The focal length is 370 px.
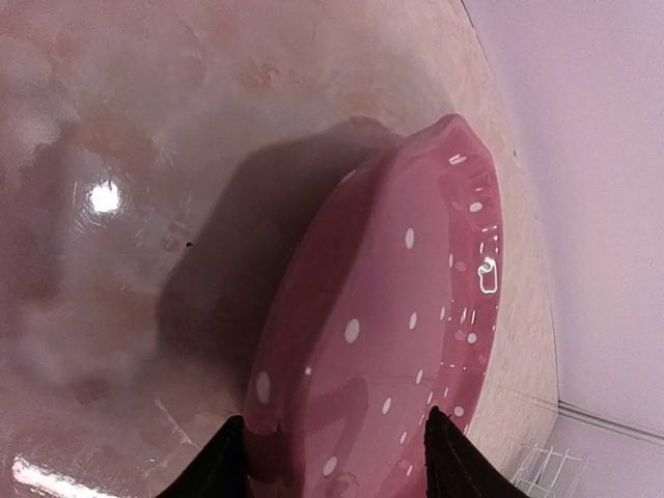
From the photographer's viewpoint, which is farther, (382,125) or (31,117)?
(382,125)

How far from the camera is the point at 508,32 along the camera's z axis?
21.1 cm

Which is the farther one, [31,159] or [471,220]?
[471,220]

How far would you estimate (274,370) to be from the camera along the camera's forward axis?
8.1 cm

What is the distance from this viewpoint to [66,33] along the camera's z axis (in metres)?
0.065

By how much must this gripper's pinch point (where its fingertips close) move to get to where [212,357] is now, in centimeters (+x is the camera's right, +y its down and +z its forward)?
(-4.0, -1.6, 1.6)

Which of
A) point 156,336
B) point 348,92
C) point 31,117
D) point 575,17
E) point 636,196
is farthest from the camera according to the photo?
point 636,196

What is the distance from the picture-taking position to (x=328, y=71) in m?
0.124

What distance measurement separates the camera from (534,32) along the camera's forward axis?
0.197 metres

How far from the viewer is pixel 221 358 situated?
4.45 inches

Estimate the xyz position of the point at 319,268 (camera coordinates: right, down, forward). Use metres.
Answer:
(-0.004, 0.005, 0.092)

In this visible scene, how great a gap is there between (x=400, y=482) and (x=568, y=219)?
30.4 centimetres

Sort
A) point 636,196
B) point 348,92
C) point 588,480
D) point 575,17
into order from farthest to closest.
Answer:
point 588,480 > point 636,196 > point 575,17 > point 348,92

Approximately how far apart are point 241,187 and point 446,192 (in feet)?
0.313

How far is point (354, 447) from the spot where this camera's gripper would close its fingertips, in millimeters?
62

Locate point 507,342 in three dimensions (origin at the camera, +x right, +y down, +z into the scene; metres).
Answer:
(0.161, 0.086, 0.305)

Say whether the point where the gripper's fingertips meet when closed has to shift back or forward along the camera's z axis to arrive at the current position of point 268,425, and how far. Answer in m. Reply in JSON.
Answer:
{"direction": "back", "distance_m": 0.017}

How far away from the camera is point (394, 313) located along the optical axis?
15.1 centimetres

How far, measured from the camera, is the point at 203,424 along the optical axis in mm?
111

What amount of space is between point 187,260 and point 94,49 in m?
0.066

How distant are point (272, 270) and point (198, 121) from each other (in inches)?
2.11

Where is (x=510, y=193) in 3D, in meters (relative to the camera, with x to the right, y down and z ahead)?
(0.135, -0.043, 0.253)

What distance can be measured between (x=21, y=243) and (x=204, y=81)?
0.068m

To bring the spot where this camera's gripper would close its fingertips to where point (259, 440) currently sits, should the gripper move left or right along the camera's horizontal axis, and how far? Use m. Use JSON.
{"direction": "left", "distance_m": 0.018}

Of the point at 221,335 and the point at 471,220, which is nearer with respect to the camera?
the point at 221,335

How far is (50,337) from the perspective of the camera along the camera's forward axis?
0.247ft
